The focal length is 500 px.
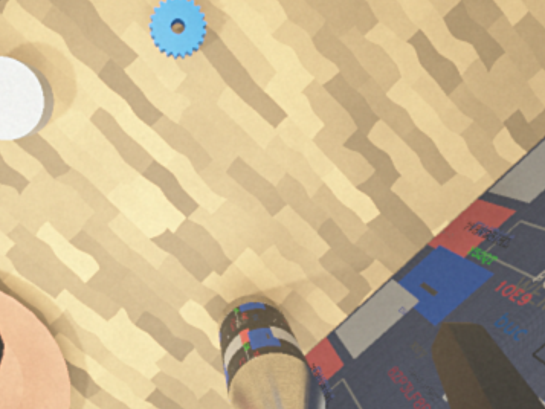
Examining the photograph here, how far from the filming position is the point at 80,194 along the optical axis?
34.8cm

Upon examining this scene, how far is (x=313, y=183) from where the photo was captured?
379 millimetres

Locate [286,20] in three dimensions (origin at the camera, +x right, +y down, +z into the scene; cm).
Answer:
(0.7, -12.6, 35.3)

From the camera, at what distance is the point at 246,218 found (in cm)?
37.5

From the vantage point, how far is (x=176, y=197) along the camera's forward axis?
1.187 feet

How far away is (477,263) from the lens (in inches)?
21.01

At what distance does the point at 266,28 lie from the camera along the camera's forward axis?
351 millimetres

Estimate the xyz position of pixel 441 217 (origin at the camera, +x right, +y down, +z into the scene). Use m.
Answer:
(0.126, 0.011, 0.403)

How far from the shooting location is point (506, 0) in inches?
14.92

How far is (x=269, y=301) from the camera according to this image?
384mm

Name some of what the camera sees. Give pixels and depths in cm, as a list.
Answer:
- gear (177, 16): 31.9 cm
- cap (6, 98): 30.1 cm
- bottle (274, 392): 26.7 cm
